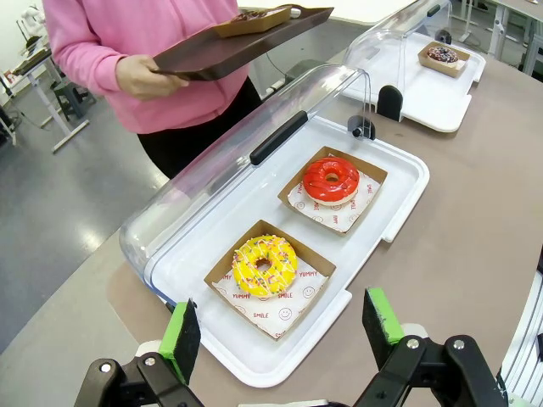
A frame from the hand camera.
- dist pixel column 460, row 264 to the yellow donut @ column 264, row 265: 30.1 cm.
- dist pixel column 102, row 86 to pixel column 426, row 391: 66.4 cm.
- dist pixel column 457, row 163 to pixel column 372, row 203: 21.2 cm.
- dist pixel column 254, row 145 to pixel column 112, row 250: 163.1 cm.
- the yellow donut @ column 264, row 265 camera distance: 43.5 cm.
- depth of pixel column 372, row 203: 48.6 cm.
